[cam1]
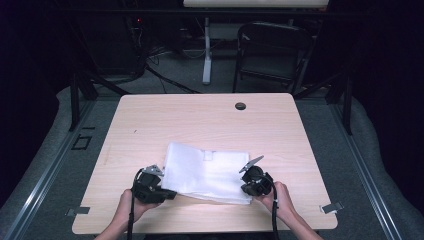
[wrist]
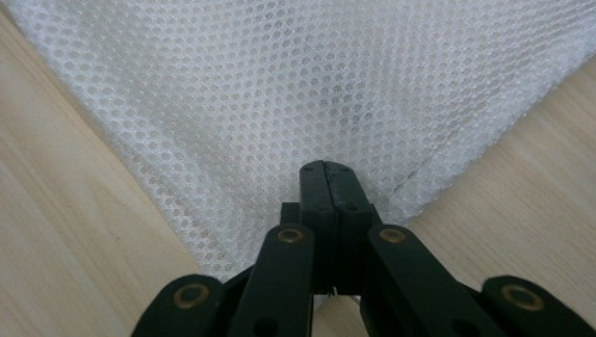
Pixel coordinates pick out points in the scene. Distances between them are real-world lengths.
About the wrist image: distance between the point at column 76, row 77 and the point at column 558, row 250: 18.0 cm.
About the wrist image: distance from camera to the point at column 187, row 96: 11.2 cm.
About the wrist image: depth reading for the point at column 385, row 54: 10.7 cm.
